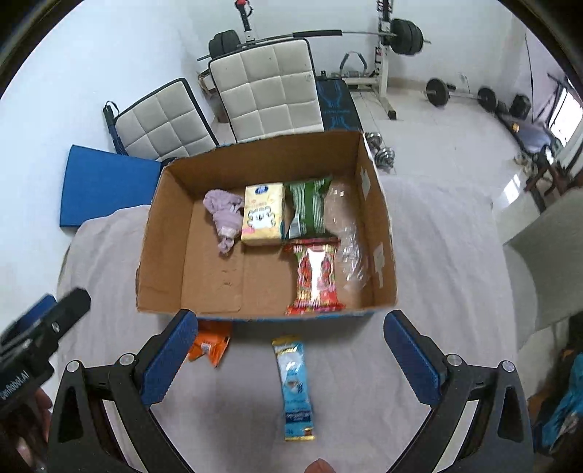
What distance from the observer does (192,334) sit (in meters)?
0.097

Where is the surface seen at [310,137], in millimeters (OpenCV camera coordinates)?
(28, -155, 304)

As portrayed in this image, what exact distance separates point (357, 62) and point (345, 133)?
5.629 ft

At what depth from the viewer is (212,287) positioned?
351 mm

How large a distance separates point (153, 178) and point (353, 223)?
805 mm

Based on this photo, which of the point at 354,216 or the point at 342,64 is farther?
the point at 342,64

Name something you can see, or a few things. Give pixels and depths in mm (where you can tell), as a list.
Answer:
- clear plastic bag (346, 233)
- weight rack (386, 40)
- blue mat (106, 182): 567 mm
- red snack packet (315, 280): 299 mm
- yellow tissue pack (263, 213): 334 mm
- blue-and-gold bar packet (295, 386): 267 mm

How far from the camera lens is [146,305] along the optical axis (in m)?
0.266

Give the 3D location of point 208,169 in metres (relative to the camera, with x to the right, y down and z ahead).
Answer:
(-0.143, -0.130, 0.356)

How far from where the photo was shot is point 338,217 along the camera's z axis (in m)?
0.357

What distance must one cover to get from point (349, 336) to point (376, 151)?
123.8 cm

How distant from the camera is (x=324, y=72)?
1411 millimetres

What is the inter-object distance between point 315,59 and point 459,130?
128.8 cm

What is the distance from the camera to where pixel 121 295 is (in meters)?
0.373

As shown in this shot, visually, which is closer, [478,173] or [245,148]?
[245,148]

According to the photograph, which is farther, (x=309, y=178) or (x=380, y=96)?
(x=380, y=96)

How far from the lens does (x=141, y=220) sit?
0.440 metres

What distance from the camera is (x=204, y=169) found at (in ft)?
1.167
